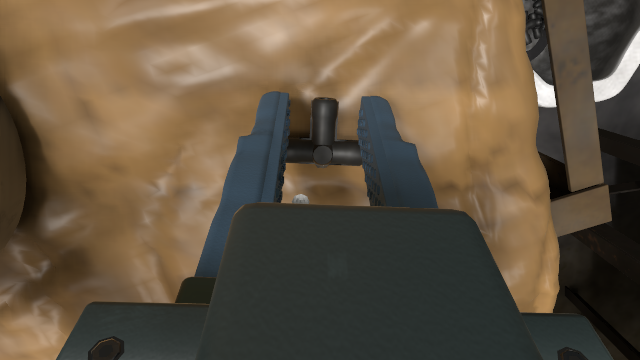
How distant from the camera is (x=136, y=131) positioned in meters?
0.181

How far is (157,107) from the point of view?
17.7 cm

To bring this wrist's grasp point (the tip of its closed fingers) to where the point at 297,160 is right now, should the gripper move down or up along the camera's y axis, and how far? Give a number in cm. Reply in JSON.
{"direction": "down", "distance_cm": 1.9}

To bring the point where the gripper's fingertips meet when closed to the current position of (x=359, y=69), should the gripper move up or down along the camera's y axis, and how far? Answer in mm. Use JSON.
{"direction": "up", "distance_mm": 20}

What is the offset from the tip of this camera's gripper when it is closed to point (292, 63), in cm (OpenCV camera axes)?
(-1.4, -2.3, 0.7)

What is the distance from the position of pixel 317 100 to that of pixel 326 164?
0.092 ft

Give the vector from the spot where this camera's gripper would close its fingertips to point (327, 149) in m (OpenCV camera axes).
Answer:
(0.001, 0.015, 0.008)

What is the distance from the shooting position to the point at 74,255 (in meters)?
0.208

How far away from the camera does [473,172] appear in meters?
0.196

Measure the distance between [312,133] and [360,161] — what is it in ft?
0.080

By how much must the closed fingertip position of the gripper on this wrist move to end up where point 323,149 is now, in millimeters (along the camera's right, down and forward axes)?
(0, 15, 8)

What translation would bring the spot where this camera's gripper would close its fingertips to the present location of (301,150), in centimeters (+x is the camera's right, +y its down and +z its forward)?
(-1.0, 1.5, 0.9)

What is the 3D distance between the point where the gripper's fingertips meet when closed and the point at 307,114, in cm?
1.6

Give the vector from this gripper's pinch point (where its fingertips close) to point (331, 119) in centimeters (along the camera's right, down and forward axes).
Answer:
(0.3, 0.2, 0.5)

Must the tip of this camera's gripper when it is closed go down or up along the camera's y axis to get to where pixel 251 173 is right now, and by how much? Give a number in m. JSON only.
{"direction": "down", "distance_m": 0.026}

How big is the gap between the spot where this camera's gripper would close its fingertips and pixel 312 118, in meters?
0.009

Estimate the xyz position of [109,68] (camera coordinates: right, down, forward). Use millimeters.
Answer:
(-91, -48, 174)

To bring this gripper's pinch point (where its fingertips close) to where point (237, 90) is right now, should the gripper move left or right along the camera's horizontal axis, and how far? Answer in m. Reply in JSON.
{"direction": "left", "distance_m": 0.038}

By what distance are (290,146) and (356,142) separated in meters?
0.029

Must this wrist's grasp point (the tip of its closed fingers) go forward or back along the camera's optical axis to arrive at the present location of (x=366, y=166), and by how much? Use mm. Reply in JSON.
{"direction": "back", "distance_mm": 30}
